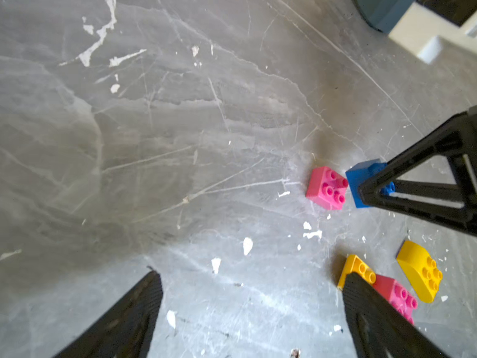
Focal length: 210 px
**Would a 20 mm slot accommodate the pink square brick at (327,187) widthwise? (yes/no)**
no

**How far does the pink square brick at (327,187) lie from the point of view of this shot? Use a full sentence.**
The pink square brick at (327,187) appears at a camera distance of 199 mm.

